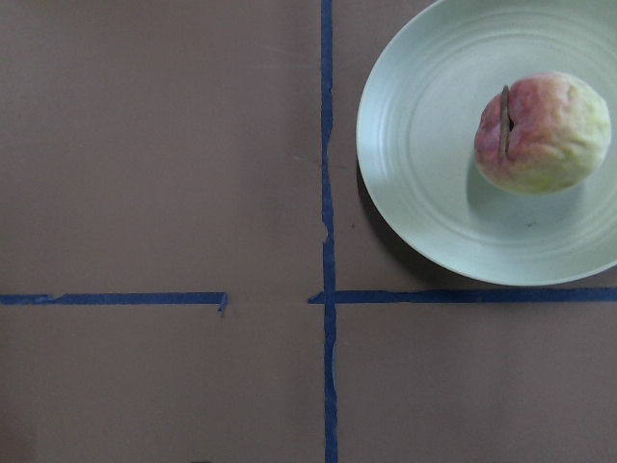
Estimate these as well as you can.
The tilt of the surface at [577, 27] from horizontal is 21 deg.
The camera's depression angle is 75 deg.
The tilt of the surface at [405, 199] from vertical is 64 deg.
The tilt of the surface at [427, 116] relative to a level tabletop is 6 deg.
